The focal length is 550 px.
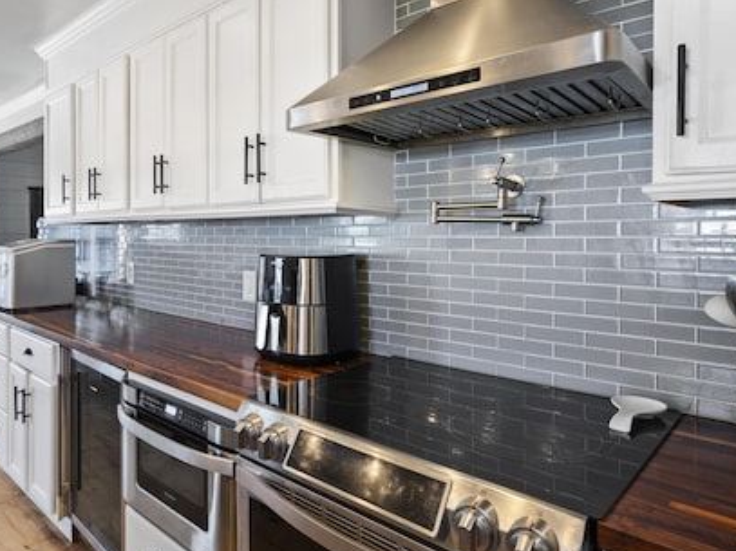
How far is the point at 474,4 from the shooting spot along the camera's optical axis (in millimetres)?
1431

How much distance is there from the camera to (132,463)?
71.2 inches

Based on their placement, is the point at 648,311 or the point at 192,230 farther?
the point at 192,230

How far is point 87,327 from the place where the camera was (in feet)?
7.67

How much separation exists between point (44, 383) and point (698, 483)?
230 centimetres

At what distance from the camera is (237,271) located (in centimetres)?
243

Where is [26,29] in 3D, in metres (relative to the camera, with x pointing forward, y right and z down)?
(2.74, -1.88, -1.35)

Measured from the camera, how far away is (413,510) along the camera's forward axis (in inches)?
41.6

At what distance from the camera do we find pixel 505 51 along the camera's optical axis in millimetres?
1163

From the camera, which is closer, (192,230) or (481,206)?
(481,206)

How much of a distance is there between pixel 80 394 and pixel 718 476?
6.67 feet

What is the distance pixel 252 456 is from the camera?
1397mm

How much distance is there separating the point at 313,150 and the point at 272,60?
36cm

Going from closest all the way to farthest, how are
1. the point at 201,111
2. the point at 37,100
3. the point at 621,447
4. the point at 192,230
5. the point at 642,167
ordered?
the point at 621,447
the point at 642,167
the point at 201,111
the point at 192,230
the point at 37,100

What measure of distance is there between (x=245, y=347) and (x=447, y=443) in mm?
1066

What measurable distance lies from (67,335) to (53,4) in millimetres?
1628

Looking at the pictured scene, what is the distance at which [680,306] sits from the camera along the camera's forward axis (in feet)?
4.71

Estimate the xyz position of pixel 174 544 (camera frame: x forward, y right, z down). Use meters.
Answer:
(1.66, -0.59, 0.81)

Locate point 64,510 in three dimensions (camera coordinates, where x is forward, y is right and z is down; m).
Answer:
(2.26, -1.29, 0.99)

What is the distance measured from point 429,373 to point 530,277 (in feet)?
1.35

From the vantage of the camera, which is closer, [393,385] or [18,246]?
[393,385]

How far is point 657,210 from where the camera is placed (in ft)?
4.75

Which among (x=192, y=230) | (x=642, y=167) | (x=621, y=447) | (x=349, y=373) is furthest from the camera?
(x=192, y=230)
